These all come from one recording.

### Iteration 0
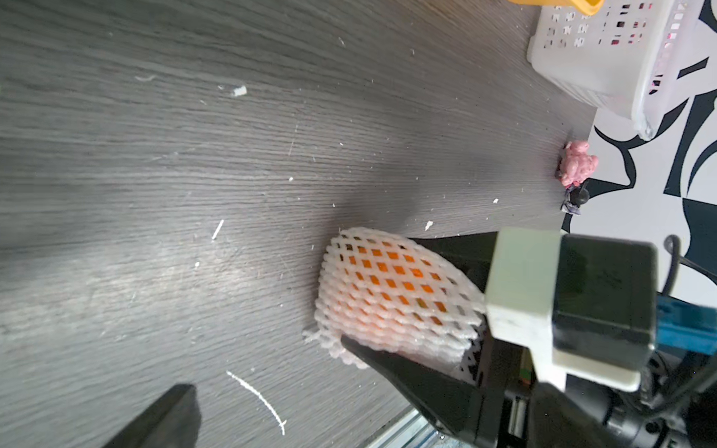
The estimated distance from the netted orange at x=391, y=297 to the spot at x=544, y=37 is 11.5 inches.
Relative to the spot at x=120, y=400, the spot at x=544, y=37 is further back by 7.0 inches.
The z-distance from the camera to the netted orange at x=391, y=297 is 7.0 inches.

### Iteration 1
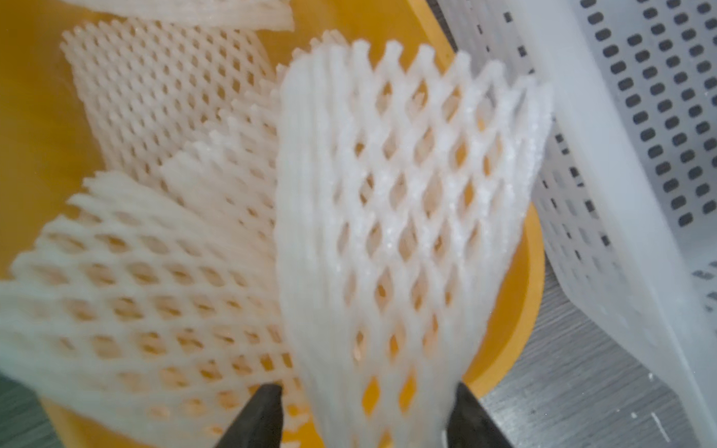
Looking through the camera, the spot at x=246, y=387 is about 4.4 inches away.
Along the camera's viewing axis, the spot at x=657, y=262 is 3.2 inches out.
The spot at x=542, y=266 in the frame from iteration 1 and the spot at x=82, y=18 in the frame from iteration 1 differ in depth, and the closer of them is the spot at x=542, y=266 in the frame from iteration 1.
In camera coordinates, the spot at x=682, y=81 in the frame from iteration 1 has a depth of 7.7 inches.

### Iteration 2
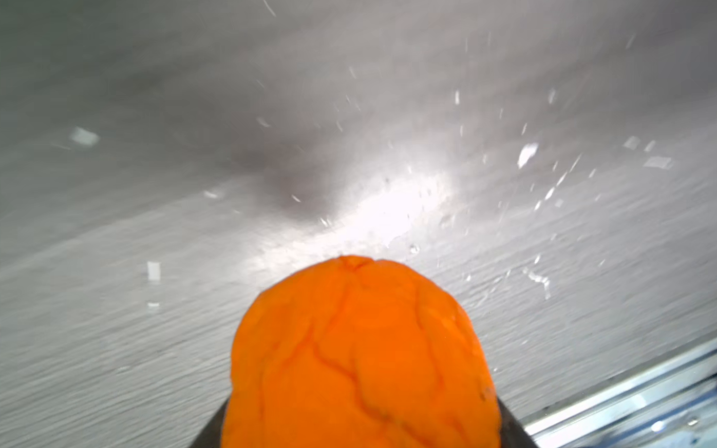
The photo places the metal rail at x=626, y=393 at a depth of 11.0 inches.

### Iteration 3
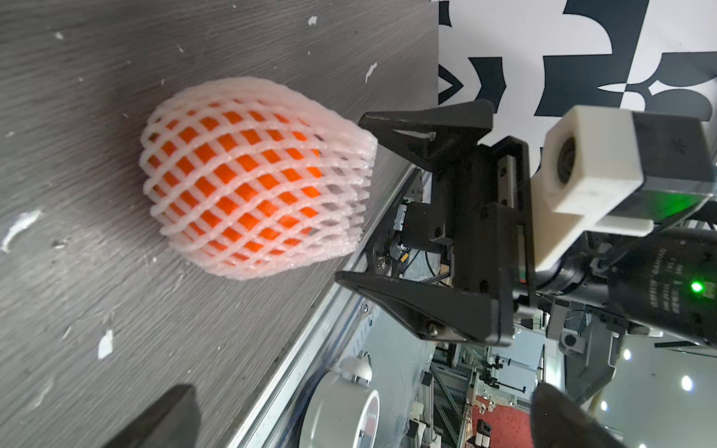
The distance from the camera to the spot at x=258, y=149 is 5.1 inches.
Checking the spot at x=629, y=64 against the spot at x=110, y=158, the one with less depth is the spot at x=110, y=158.
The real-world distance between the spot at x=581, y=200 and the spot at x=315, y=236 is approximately 4.2 inches.
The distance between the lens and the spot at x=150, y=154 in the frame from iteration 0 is 4.9 inches.
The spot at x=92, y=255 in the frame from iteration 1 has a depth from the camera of 4.1 inches.
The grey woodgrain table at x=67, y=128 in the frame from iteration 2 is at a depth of 4.8 inches.
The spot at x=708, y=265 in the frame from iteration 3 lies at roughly 6.4 inches from the camera.
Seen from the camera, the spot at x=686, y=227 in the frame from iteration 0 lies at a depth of 24.1 inches.
